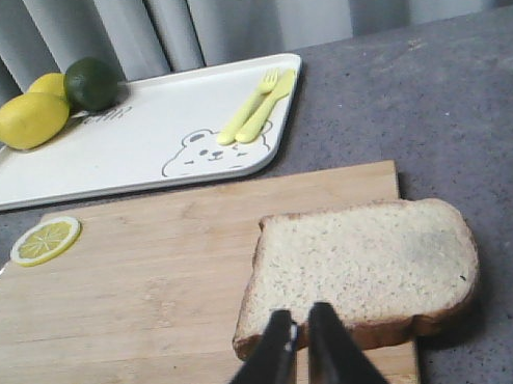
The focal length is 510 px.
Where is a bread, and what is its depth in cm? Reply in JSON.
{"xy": [394, 264], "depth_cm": 29.7}
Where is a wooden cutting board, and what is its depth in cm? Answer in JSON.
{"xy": [100, 349], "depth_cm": 32.6}
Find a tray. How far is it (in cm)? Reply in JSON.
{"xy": [153, 141], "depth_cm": 57.9}
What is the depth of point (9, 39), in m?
0.786
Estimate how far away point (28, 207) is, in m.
0.533
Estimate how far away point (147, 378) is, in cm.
29.8
